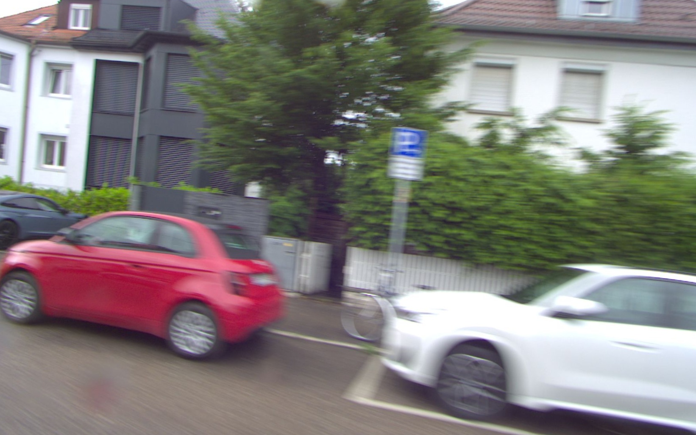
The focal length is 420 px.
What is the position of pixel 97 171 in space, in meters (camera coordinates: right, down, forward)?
(-10.86, -1.90, 18.37)

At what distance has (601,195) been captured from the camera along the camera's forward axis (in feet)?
24.1

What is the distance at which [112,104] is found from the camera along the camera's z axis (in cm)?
1836

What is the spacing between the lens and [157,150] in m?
16.4

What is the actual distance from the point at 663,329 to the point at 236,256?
14.3 feet

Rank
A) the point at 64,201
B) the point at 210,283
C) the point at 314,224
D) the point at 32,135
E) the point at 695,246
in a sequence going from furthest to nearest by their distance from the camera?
the point at 32,135, the point at 64,201, the point at 314,224, the point at 695,246, the point at 210,283

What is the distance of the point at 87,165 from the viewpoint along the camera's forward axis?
1835 centimetres

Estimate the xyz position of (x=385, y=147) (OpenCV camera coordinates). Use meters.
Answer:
(0.73, -1.32, 8.29)

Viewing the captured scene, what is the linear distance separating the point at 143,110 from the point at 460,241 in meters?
15.2

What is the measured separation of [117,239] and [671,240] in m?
8.84

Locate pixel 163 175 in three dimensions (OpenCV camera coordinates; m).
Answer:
(-7.17, -1.55, 16.47)

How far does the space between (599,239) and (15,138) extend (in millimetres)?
22446

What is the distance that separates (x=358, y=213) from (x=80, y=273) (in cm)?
492

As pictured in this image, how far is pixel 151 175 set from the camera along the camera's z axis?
16427mm

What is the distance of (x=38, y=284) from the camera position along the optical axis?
4850mm

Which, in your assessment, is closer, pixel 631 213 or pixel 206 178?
pixel 631 213

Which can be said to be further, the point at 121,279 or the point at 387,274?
the point at 387,274

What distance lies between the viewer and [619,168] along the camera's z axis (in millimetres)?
8566

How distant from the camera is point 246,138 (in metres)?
10.3

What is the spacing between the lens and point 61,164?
21.3m

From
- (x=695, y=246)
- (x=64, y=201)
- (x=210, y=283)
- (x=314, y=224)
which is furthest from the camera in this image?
(x=64, y=201)

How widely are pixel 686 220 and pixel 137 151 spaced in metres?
18.1

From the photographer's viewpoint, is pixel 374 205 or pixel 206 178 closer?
pixel 374 205
